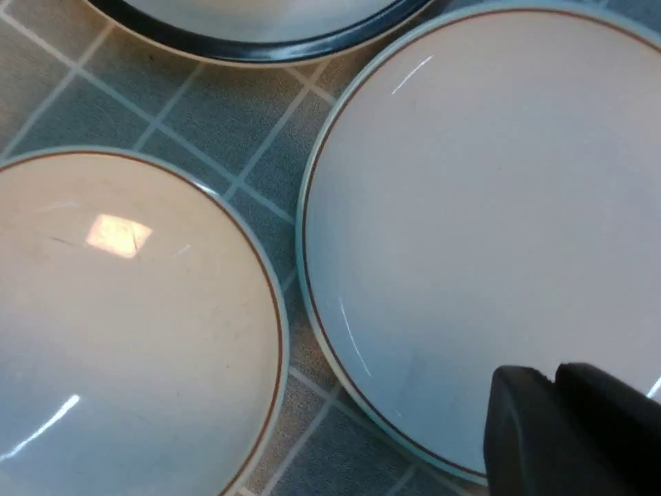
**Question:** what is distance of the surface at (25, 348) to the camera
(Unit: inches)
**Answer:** approx. 8.8 in

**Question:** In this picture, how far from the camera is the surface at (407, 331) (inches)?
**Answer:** approx. 9.1 in

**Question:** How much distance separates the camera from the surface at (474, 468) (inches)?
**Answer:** approx. 8.8 in

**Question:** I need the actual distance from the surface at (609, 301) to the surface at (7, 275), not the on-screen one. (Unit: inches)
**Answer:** approx. 8.9 in

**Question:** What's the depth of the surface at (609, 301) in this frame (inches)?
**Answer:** approx. 9.6 in

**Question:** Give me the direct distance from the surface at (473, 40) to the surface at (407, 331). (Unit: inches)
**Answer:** approx. 4.4 in

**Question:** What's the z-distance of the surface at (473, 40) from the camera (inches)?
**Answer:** approx. 9.3 in

